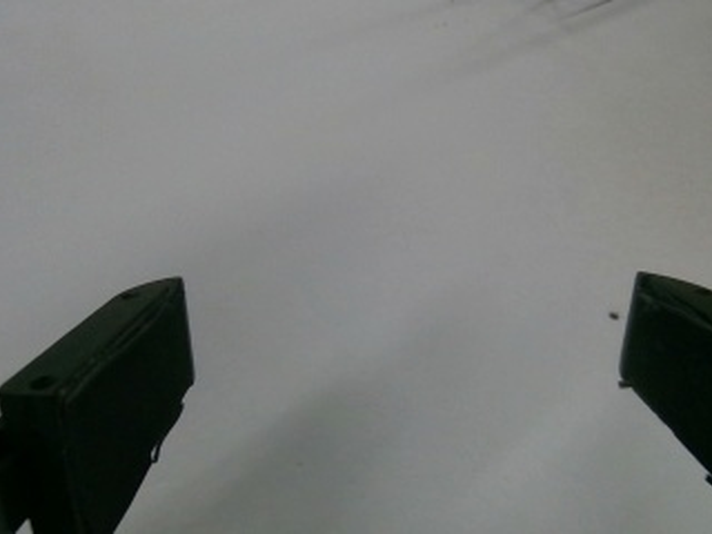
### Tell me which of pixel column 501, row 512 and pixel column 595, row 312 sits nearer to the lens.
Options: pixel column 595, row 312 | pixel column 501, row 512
pixel column 501, row 512

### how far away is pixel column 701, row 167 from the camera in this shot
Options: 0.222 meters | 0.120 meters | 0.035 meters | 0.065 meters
0.222 meters

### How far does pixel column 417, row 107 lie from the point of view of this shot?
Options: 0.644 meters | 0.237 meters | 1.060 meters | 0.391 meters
0.237 meters

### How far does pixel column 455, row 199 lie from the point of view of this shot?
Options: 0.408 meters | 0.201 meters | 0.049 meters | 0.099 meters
0.201 meters

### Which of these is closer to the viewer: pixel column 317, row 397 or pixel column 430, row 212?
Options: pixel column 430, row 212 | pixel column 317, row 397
pixel column 317, row 397

